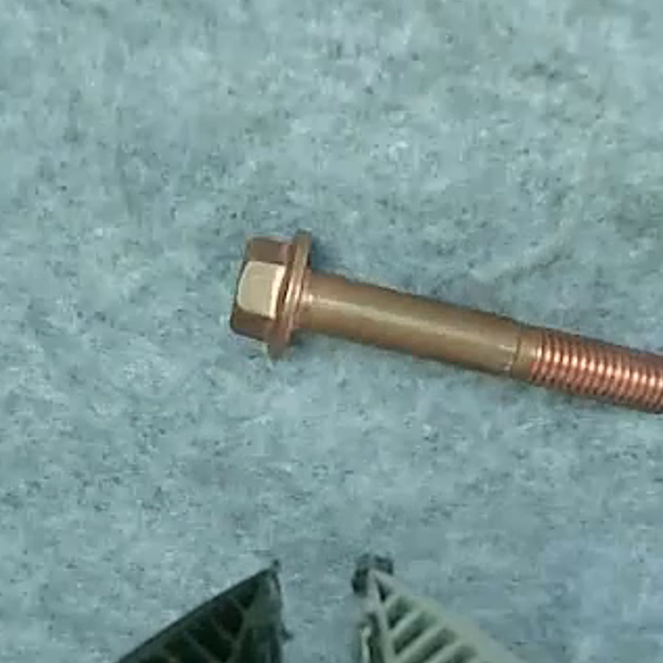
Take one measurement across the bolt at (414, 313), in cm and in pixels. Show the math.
Physical size ≈ 6.6 cm
Edges: (237, 286), (621, 345)
Apparent size = √((621 - 237)² + (345 - 286)²) = 389 px
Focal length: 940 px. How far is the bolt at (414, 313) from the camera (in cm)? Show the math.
Depth = focal length · physical size / apparent size = 940 · 6.6 / 389 = 15.9 cm
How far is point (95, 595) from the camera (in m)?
0.206
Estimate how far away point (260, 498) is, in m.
0.186
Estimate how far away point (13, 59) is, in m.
0.144
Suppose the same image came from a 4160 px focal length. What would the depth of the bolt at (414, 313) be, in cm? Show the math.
Depth = focal length · physical size / apparent size = 4160 · 6.6 / 389 = 70.6 cm
